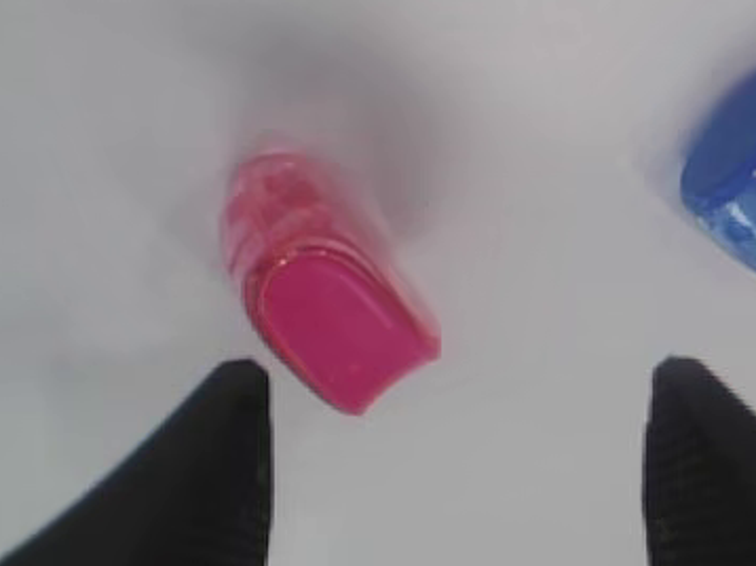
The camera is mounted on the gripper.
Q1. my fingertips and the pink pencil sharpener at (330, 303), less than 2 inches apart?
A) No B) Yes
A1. B

